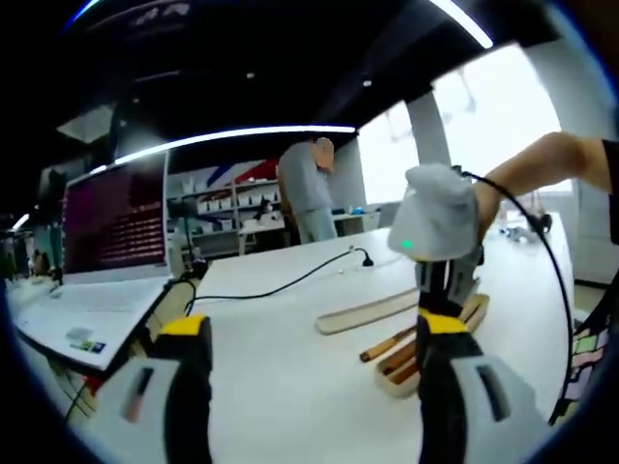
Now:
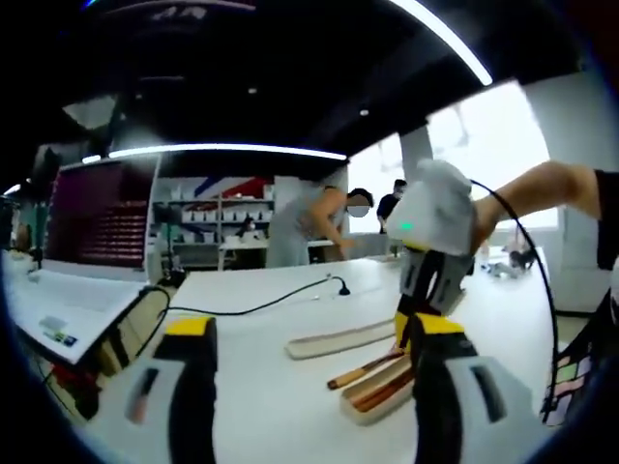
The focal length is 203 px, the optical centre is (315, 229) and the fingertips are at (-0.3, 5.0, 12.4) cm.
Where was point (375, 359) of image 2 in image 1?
[406, 328]
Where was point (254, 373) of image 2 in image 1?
[284, 352]
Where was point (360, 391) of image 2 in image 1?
[393, 362]
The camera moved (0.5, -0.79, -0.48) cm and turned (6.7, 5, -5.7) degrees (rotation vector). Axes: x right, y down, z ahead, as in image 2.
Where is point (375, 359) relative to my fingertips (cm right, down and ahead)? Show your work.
Same point in image 1: (406, 328)
Lens distortion: too large to triangulate
Estimated depth ≈ 25.9 cm
Right of the camera ≈ 9.4 cm
Down from the camera ≈ 20.3 cm
From the fingertips = (right, down, depth) - fingertips = (9.4, 20.3, 25.9) - (-0.3, 5.0, 12.4) = (9.7, 15.3, 13.5) cm
Between the fingers? no
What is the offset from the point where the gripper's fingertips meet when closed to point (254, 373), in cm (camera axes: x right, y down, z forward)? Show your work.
Same point in image 1: (284, 352)
Lens distortion: too large to triangulate
Estimated depth ≈ 22.9 cm
Right of the camera ≈ -8.7 cm
Down from the camera ≈ 20.7 cm
From the fingertips = (right, down, depth) - fingertips = (-8.7, 20.7, 22.9) - (-0.3, 5.0, 12.4) = (-8.4, 15.7, 10.5) cm
Between the fingers? no
